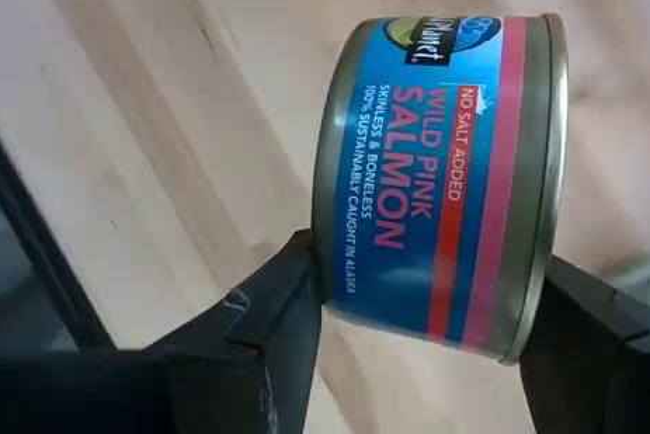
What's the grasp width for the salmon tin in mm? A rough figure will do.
~45mm
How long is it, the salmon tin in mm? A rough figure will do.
~68mm
